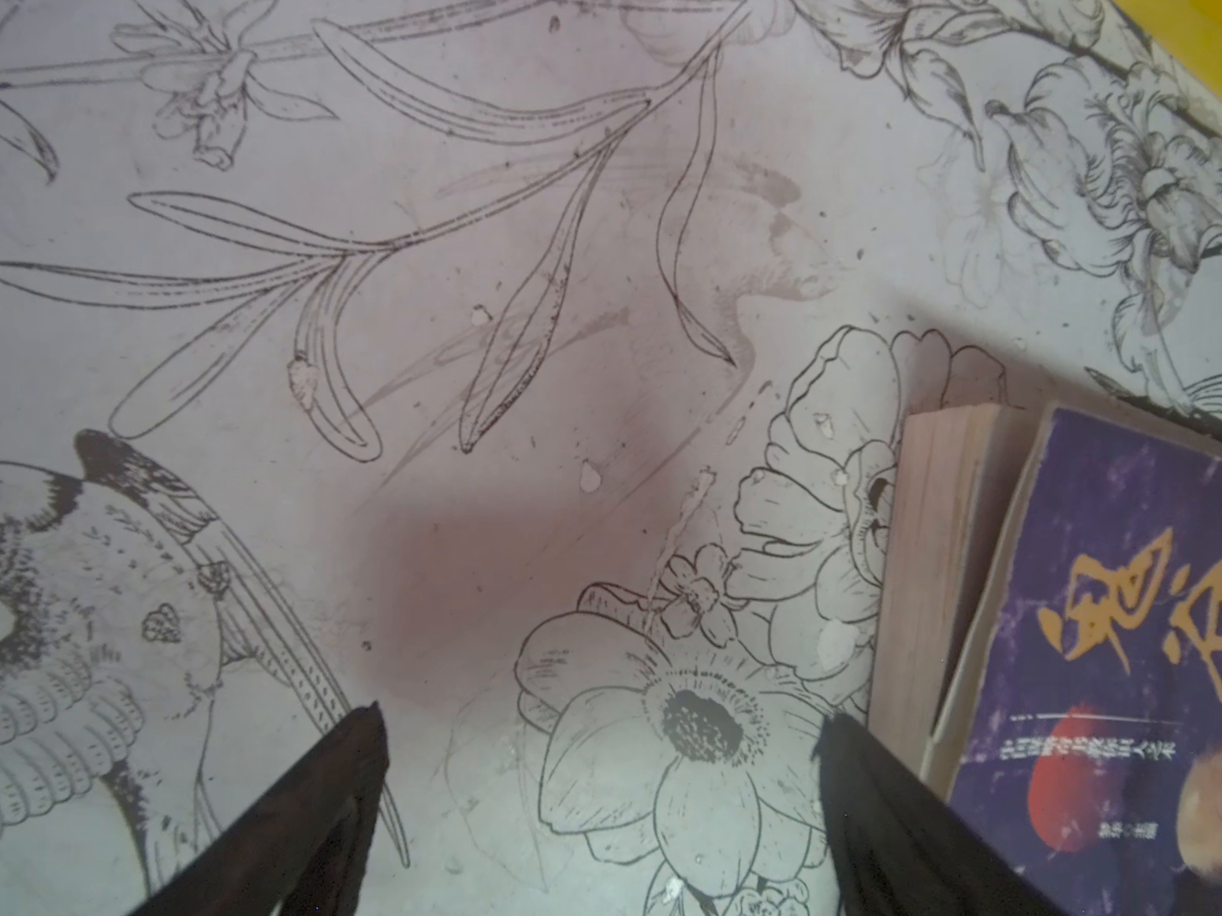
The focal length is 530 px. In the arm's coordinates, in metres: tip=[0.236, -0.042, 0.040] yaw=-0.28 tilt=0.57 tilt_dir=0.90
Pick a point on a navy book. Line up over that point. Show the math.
Navy book: pixel (1183, 675)
Going straight down, the gripper lands at: (561, 675)
Offset right in the picture ~ 0.165 m
Offset up in the picture ~ -0.007 m
Picture right, in the arm's axes = (cos(yaw), sin(yaw)) = (cos(-0.28), sin(-0.28)) = (0.961, -0.276)
Picture up, in the arm's axes = (-sin(yaw), cos(yaw)) = (0.276, 0.961)
Move = offset right * picture right + offset up * picture up = 0.165 * (0.961, -0.276) + (-0.007) * (0.276, 0.961) = (0.157, -0.052) m
New position = tip + move = (0.236, -0.042) + (0.157, -0.052) = (0.393, -0.094) m
Distance to move = sqrt(0.157**2 + (-0.052)**2) = 0.165 m
Lined up to begin with (within 0.02 m)? 0.165 >= 0.02, so no
